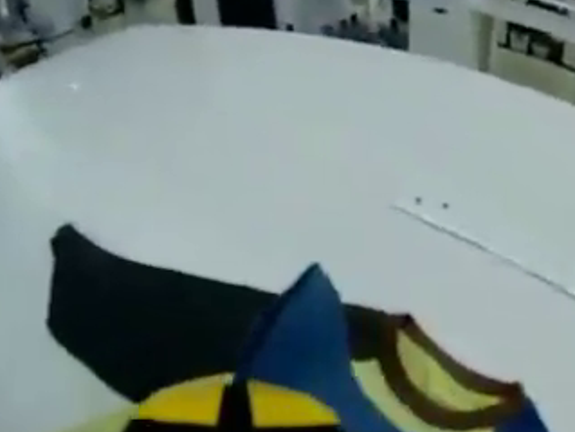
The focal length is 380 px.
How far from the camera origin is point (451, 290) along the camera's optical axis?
344 mm

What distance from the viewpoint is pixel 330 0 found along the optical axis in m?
2.598

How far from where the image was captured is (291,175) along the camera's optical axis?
19.73 inches

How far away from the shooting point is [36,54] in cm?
395.9

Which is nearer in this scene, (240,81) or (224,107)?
(224,107)

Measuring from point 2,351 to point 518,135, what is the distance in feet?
2.625

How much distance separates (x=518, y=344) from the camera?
288mm

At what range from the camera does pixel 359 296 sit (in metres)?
0.345

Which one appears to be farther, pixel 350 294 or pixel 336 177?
pixel 336 177

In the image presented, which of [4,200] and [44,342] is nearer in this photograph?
[44,342]

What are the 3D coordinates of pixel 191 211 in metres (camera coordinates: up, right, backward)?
(0.005, -0.115, -0.449)

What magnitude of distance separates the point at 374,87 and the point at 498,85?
0.328 metres

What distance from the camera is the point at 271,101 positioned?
69.6 cm

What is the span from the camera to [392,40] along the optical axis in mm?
2272

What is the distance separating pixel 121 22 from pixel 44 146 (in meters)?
5.977

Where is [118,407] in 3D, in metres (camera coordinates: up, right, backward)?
(-0.158, -0.131, -0.257)

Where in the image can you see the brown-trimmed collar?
(455, 395)

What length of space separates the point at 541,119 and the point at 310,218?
22.27 inches
